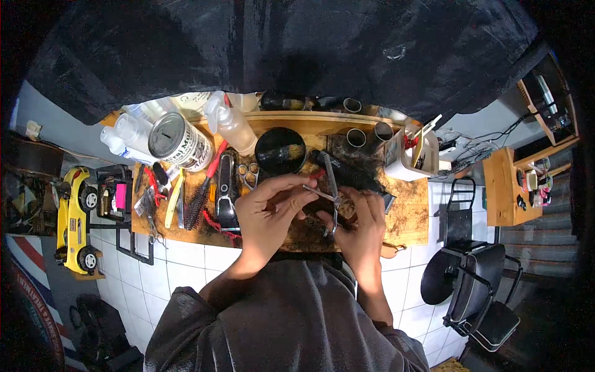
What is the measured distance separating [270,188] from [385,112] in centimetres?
32.3

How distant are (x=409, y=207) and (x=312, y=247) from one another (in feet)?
0.78

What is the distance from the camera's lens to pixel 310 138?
0.40 meters

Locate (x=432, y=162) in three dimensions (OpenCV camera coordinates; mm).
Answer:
(282, -58, 307)

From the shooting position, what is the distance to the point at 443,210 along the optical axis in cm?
118.6

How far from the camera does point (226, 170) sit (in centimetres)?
36.0

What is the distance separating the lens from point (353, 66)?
331 mm

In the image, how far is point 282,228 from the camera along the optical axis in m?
0.22

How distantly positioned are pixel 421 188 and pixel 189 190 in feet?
1.80

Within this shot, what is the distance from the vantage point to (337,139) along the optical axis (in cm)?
38.6

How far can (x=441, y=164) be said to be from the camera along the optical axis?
718mm

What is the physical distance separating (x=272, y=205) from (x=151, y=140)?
0.843ft

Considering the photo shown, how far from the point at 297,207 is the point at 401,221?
0.29 meters

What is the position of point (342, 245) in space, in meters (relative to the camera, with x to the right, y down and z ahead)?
(0.072, 0.081, 0.267)

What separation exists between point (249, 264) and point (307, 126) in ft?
0.99

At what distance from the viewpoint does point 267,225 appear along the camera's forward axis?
214mm

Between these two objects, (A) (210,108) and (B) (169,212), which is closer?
(A) (210,108)

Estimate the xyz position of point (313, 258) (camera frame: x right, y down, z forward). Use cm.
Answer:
(3.9, 13.4, 36.3)

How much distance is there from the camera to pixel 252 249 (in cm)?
22.3

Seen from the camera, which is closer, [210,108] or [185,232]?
[210,108]
